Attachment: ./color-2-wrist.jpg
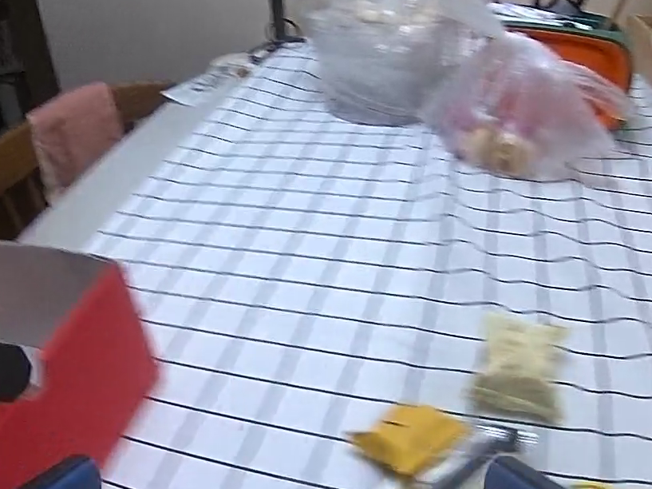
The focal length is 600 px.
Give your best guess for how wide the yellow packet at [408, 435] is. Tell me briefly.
roughly 5.6 cm
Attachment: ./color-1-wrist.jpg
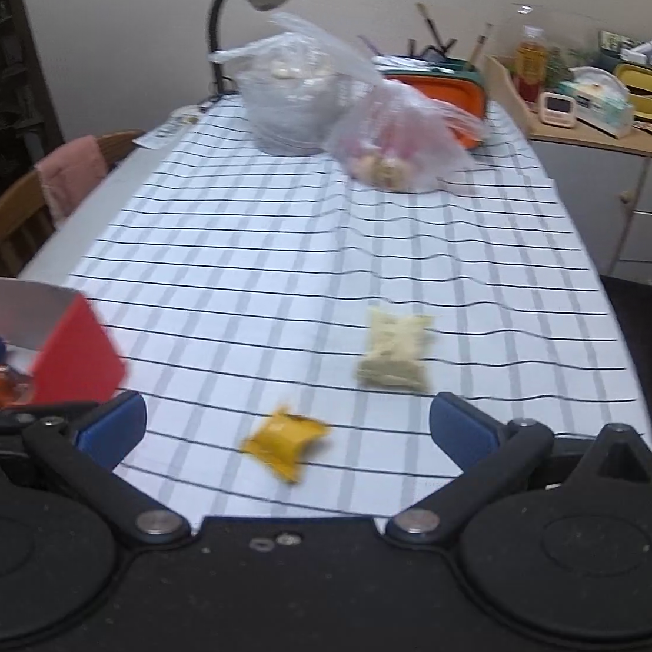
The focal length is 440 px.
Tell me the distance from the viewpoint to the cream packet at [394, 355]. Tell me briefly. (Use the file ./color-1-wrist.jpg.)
35.4 cm or so.
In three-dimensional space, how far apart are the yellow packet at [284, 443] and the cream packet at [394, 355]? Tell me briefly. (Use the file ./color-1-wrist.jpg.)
approx 11.5 cm
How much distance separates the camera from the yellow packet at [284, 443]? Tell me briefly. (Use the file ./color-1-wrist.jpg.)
It's roughly 32.3 cm from the lens.
